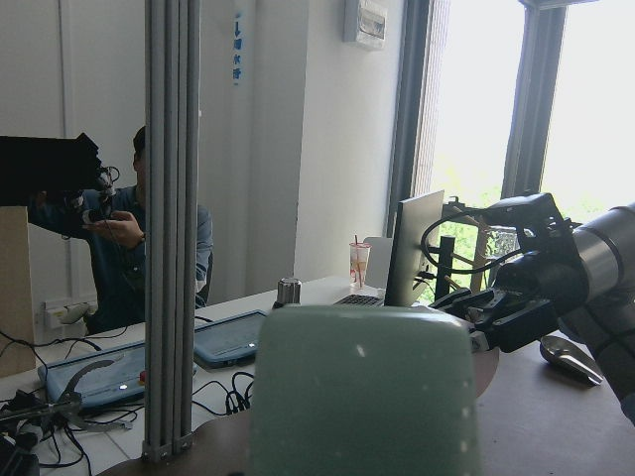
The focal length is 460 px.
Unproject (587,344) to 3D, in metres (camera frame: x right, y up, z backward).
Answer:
(0.323, -0.124, -0.551)

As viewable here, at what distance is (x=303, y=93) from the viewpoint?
8.393ft

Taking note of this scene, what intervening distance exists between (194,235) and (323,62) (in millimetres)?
2247

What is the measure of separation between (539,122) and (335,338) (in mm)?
3127

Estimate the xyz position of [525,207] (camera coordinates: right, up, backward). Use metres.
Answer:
(0.226, 0.036, -0.502)

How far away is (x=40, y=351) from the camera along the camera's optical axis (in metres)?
1.158

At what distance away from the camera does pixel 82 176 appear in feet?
3.634

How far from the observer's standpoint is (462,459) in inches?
3.30

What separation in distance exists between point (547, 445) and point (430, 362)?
0.844 meters

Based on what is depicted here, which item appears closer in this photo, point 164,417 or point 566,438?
point 164,417

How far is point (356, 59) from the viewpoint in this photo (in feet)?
9.382

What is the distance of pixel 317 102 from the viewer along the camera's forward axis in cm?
265.3

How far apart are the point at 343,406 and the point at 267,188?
2724 mm

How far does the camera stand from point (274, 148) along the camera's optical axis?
106.54 inches

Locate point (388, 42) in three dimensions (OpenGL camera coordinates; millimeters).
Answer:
(472, 1334, -3097)

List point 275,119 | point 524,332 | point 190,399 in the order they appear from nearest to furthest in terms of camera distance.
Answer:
point 524,332
point 190,399
point 275,119

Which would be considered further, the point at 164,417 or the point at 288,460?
the point at 164,417

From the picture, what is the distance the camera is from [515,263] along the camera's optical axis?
50.8cm

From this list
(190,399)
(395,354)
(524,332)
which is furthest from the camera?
(190,399)

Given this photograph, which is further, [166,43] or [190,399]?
[190,399]

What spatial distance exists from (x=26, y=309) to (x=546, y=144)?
2812 millimetres

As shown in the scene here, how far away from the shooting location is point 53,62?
2.249 meters

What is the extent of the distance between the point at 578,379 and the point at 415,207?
0.546 metres
